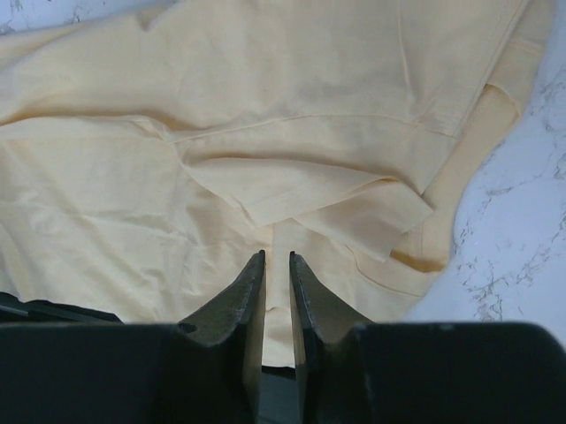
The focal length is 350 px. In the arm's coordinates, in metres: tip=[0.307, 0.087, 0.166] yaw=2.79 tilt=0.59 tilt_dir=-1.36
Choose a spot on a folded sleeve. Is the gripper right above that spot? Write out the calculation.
Folded sleeve: pixel (309, 190)
Going straight down, the gripper lands at: (333, 182)
Offset right in the image ≈ -0.017 m
Offset up in the image ≈ -0.007 m
Image right, in the arm's axes = (cos(yaw), sin(yaw)) = (cos(2.79), sin(2.79)) = (-0.939, 0.344)
Image up, in the arm's axes = (-sin(yaw), cos(yaw)) = (-0.344, -0.939)
Move = offset right * image right + offset up * image up = -0.017 * (-0.939, 0.344) + (-0.007) * (-0.344, -0.939) = (0.018, 0.001) m
Target = tip + move = (0.307, 0.087) + (0.018, 0.001) = (0.325, 0.088) m
Length of the move = sqrt(0.018^2 + 0.001^2) = 0.018 m
Lined up (within 0.02 m)? 0.018 < 0.02, so yes
